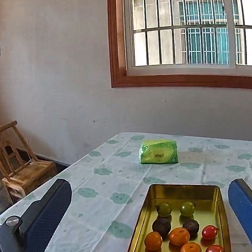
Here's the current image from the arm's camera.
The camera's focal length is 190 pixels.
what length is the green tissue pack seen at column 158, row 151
13.5 centimetres.

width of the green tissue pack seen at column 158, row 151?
8.7 centimetres.

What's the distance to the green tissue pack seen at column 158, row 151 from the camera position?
65.3 centimetres.

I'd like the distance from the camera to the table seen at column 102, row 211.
42.7 centimetres.

